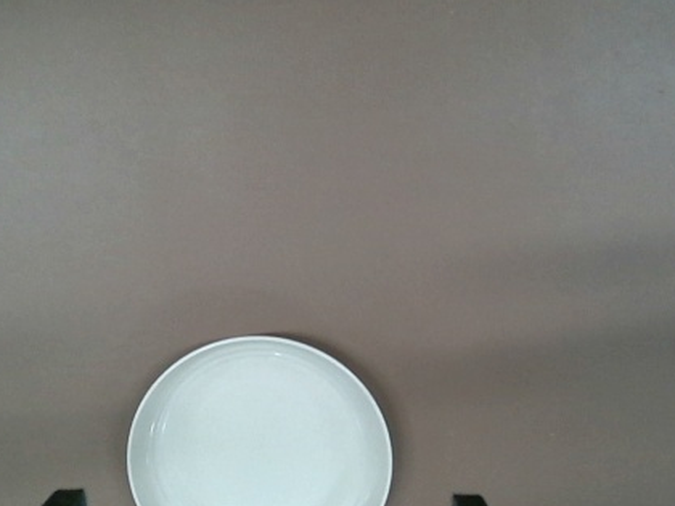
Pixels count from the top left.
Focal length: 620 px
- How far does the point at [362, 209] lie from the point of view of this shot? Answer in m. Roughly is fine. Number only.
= 0.46
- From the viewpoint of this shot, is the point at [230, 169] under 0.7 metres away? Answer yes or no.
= Yes
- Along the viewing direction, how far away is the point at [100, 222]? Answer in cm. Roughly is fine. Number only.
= 45
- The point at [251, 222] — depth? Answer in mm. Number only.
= 456
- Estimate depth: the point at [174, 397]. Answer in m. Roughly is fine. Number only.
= 0.46
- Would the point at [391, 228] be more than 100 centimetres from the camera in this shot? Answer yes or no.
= No
